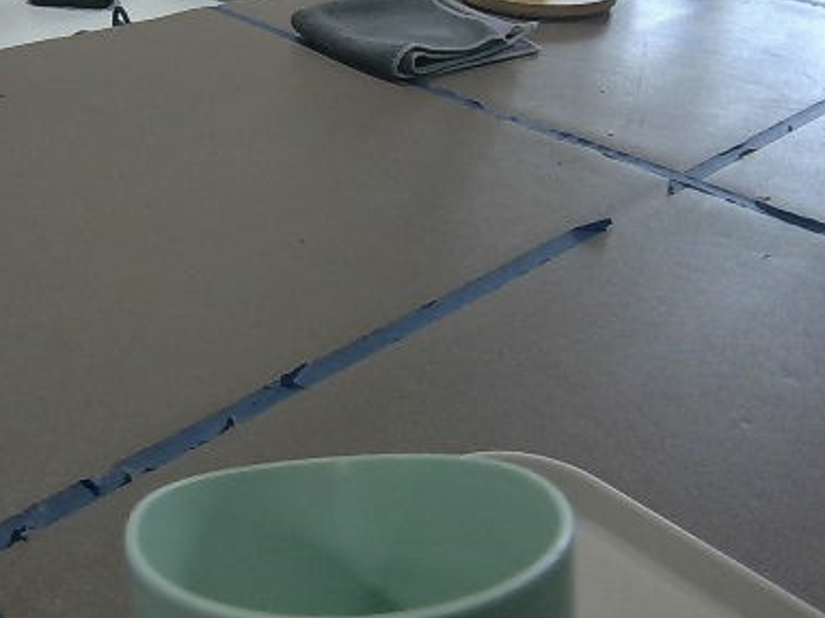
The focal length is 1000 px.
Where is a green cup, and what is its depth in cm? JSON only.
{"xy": [361, 593], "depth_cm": 17.0}
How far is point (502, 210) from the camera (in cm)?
47.2
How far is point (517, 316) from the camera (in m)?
0.392
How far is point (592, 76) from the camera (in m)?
0.646
